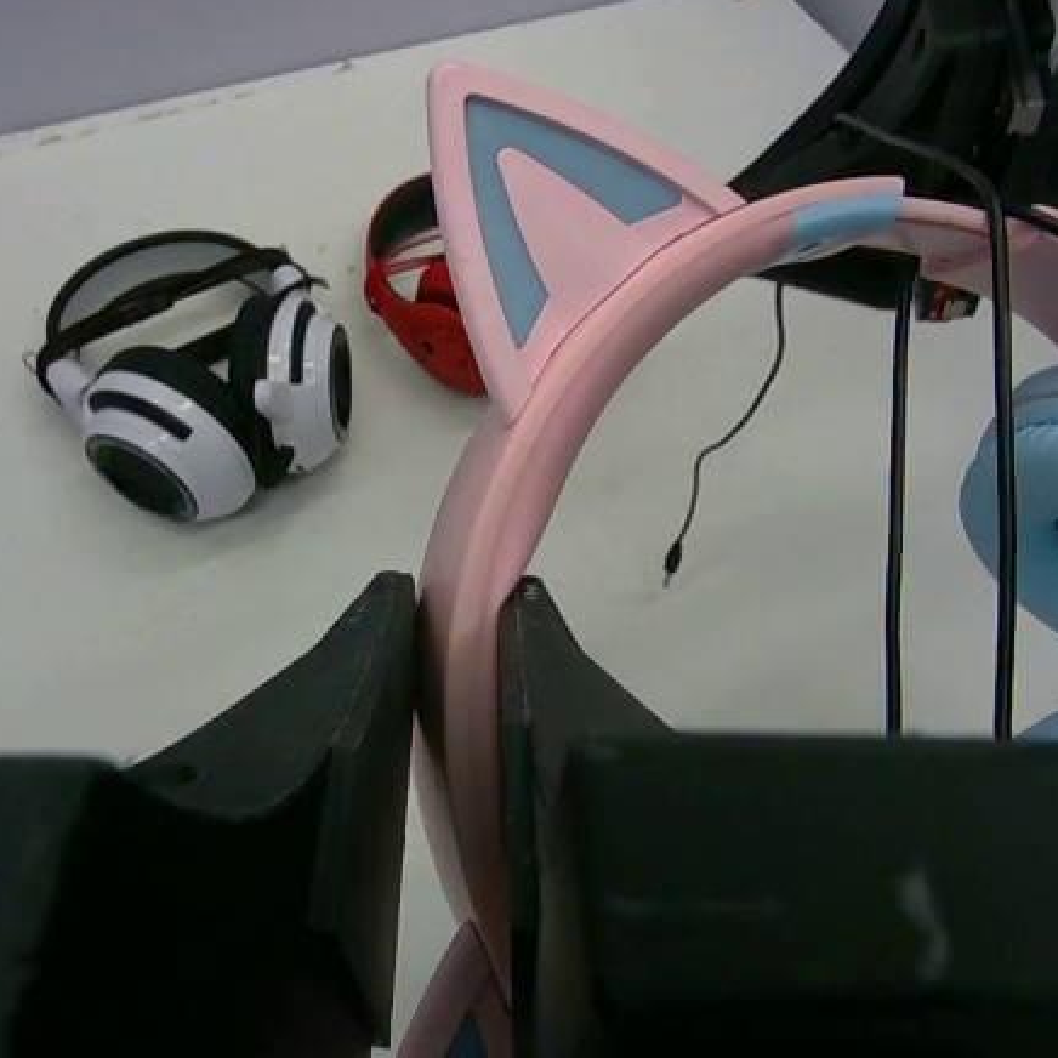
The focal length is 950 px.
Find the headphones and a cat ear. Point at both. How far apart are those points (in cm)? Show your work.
Headphones: pixel (183, 440), depth: about 45.5 cm
Cat ear: pixel (522, 243), depth: about 12.1 cm
Offset across the image: about 15.3 cm
Depth offset = 45.5 - 12.1 = 33.4 cm
Total distance = sqrt(offset across the image^2 + depth offset^2) = sqrt(15.3^2 + 33.4^2) = 36.7 cm
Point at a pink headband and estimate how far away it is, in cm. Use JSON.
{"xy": [549, 306], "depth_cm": 12.1}
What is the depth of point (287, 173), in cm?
67.5
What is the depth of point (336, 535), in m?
0.54
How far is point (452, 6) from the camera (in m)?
0.76
